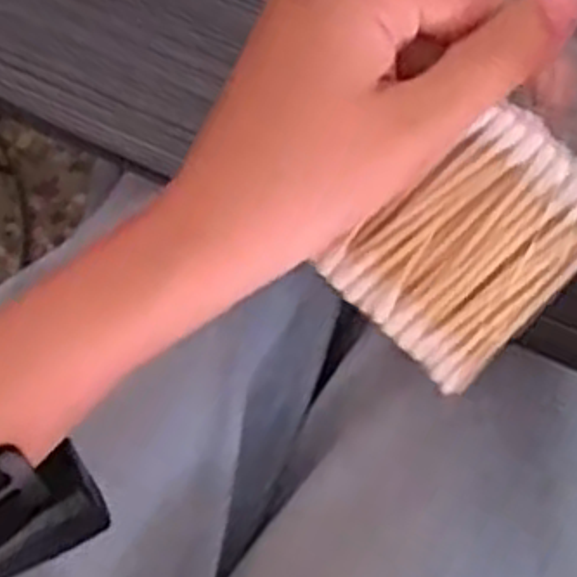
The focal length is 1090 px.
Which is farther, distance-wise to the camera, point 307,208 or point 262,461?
point 262,461

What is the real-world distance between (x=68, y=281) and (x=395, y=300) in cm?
9.5

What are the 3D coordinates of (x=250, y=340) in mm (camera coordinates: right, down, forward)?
(-14, 18, 384)

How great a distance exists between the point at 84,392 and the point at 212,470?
0.348 ft

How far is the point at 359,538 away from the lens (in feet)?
1.234

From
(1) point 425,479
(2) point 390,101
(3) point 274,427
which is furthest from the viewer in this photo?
(3) point 274,427

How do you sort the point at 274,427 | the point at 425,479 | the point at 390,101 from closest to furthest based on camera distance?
the point at 390,101, the point at 425,479, the point at 274,427

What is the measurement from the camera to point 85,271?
0.282 meters

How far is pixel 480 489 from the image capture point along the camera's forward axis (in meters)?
0.370

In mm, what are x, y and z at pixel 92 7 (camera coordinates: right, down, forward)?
(-69, -100, 379)

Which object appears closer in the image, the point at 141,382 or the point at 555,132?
the point at 555,132

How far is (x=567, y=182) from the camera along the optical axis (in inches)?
11.77

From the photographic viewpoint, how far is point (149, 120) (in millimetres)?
371

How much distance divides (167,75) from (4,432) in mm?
151

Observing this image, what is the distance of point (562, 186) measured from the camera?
299mm

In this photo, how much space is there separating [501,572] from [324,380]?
0.089m

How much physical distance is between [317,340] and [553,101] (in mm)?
135

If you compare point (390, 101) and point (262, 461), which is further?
point (262, 461)

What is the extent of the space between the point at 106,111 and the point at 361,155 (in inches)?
4.80

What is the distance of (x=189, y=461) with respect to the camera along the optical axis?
383 millimetres

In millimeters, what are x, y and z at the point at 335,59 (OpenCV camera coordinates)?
(12, -59, 282)

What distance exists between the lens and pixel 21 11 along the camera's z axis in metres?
0.378

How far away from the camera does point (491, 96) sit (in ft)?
0.963
